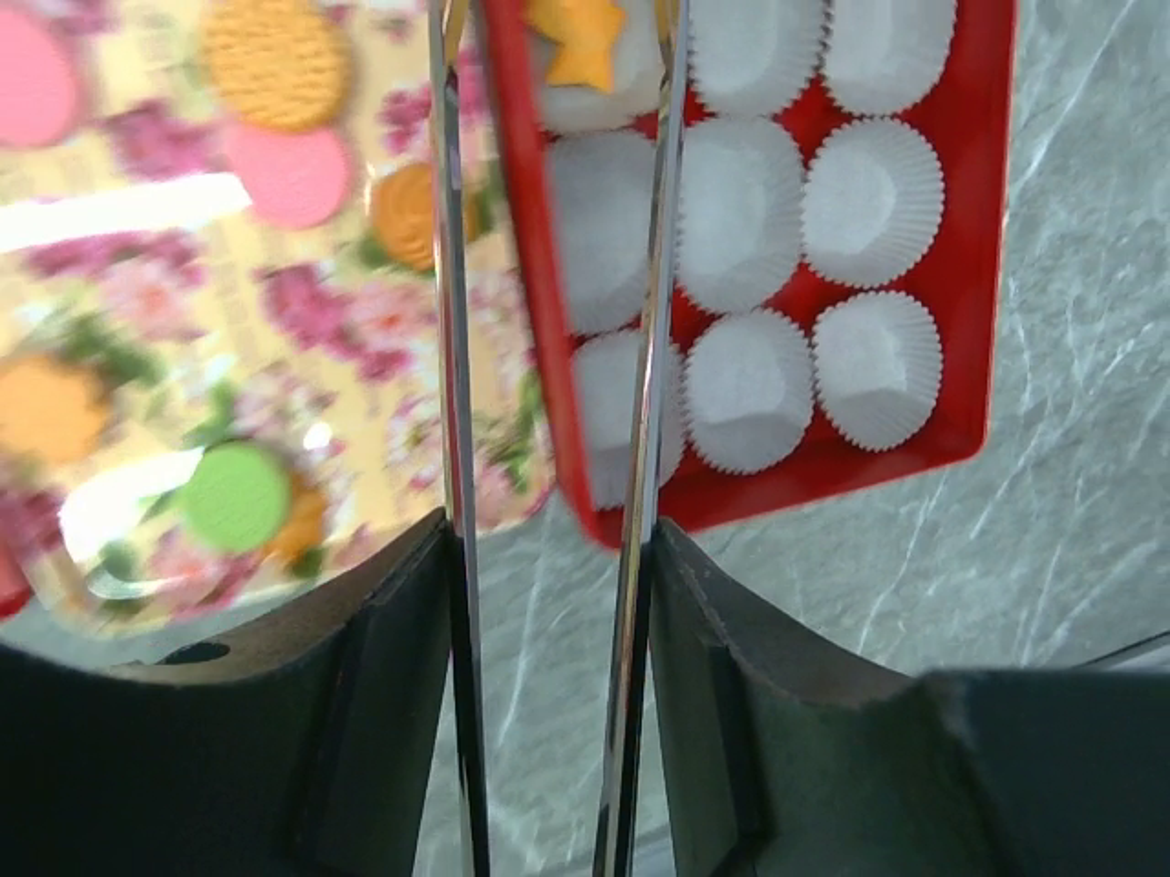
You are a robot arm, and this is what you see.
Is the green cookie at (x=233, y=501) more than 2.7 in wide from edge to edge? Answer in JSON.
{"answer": false}
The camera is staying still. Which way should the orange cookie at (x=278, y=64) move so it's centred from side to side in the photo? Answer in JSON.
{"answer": "right"}
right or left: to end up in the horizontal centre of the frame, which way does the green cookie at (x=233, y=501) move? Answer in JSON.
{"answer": "right"}
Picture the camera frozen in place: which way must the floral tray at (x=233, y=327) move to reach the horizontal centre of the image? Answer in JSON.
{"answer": "right"}
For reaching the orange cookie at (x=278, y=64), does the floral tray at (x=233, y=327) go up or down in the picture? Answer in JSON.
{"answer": "up"}
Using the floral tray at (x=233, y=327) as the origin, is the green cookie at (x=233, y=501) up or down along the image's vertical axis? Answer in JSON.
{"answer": "down"}
